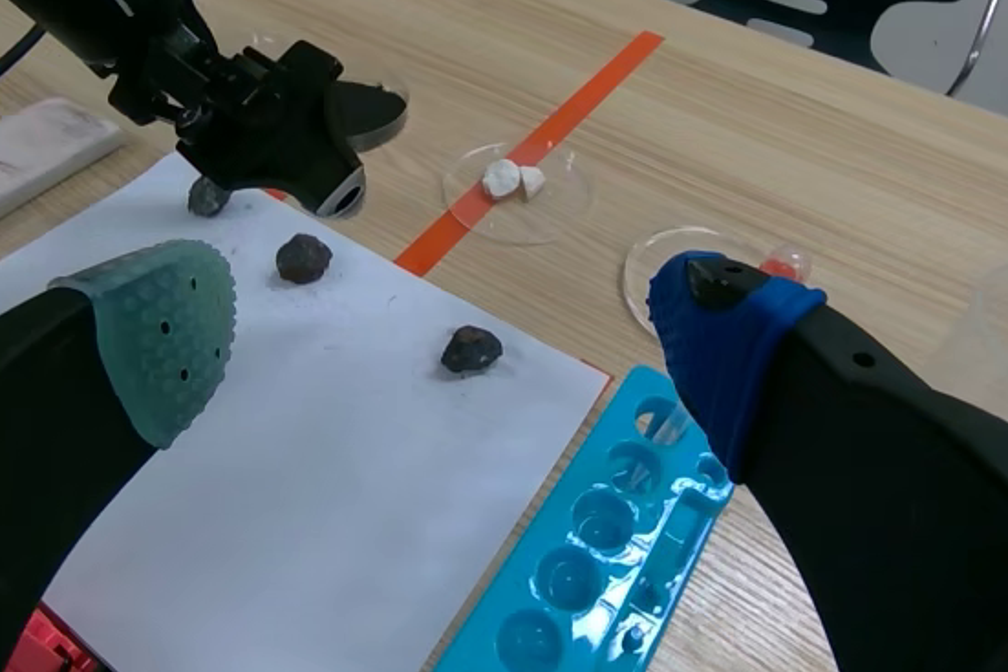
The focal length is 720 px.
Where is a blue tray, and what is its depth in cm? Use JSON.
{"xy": [595, 555], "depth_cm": 27.5}
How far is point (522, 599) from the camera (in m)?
0.26
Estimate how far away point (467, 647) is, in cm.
24.7
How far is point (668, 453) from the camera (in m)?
0.30
